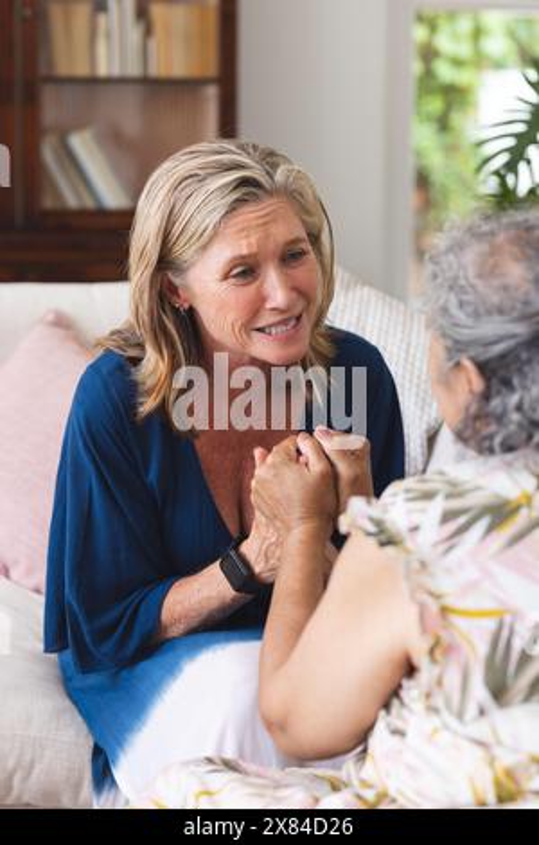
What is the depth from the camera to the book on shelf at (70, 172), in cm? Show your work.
Opposite edges: (45, 134), (84, 209)
Actual size across the view ≈ 24.4 cm
Size in pixels = √((84 - 45)² + (209 - 134)²) = 85 px
Focal length ≈ 1520 px
Distance from the camera = focal length × actual size / size in pixels = 1520 × 24.4 / 85 = 436.3 cm
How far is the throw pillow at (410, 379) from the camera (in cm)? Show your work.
Opposite edges: (336, 268), (428, 452)
Actual size across the view ≈ 38.4 cm
Size in pixels = √((428 - 336)² + (452 - 268)²) = 206 px
Distance from the camera = focal length × actual size / size in pixels = 1520 × 38.4 / 206 = 283.3 cm
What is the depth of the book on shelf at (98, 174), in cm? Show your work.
Opposite edges: (75, 129), (118, 209)
Actual size across the view ≈ 26.2 cm
Size in pixels = √((118 - 75)² + (209 - 129)²) = 91 px
Distance from the camera = focal length × actual size / size in pixels = 1520 × 26.2 / 91 = 437.6 cm
